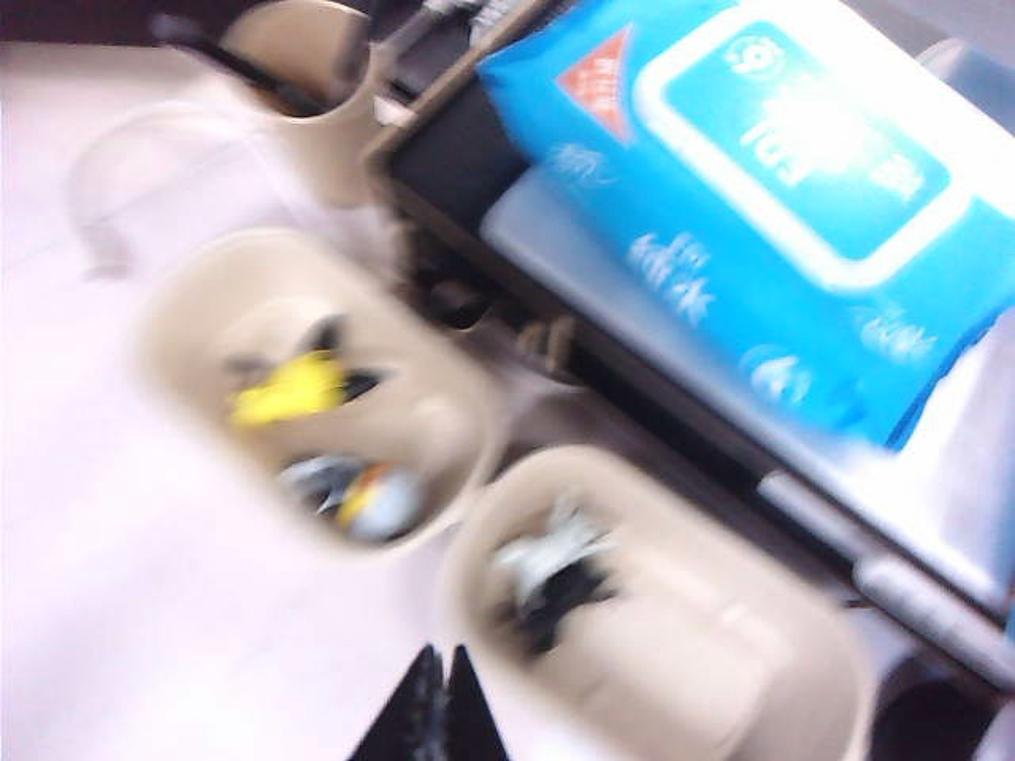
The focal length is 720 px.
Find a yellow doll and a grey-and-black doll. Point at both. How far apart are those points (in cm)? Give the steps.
Yellow doll: at (289, 392), depth ≈ 37.0 cm
Grey-and-black doll: at (547, 579), depth ≈ 35.1 cm
Difference across the image ≈ 16.0 cm
Depth difference = 37.0 - 35.1 = 1.9 cm
Distance = sqrt(difference across the image^2 + depth difference^2) = sqrt(16.0^2 + 1.9^2) = 16.1 cm
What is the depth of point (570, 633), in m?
0.359
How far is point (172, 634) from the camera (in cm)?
35.7
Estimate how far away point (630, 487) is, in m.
0.341
